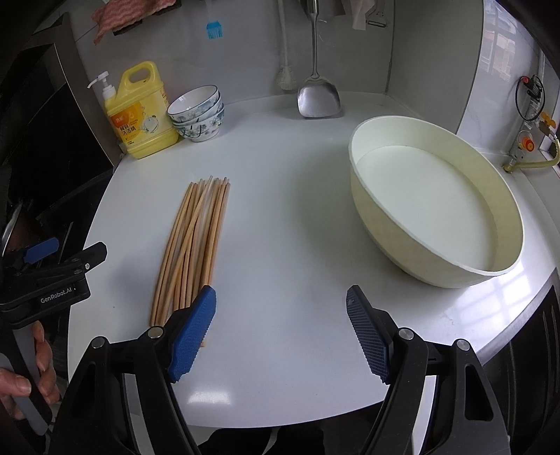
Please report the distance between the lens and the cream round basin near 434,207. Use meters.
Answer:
0.243
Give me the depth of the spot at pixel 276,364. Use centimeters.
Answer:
18.9
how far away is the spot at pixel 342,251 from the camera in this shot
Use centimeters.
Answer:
25.1
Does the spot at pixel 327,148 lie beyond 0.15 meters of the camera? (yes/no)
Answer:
yes
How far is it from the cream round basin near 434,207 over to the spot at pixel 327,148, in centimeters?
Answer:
21.3
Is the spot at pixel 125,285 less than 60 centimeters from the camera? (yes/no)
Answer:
yes
